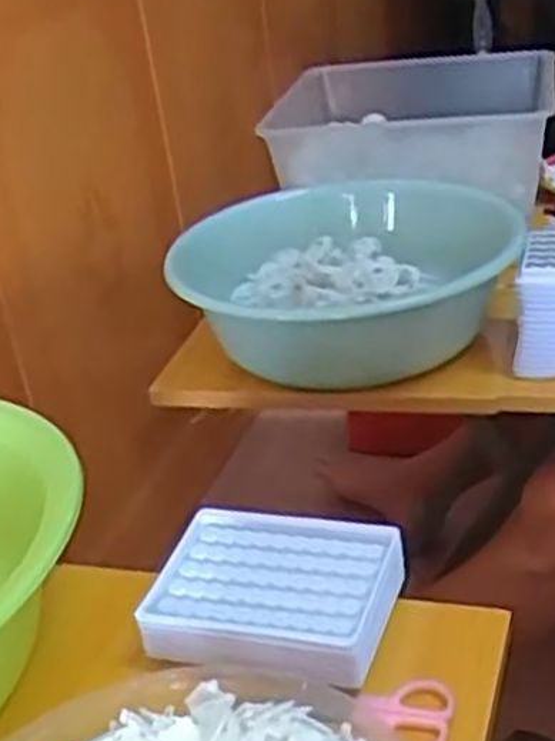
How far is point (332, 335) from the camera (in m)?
0.838
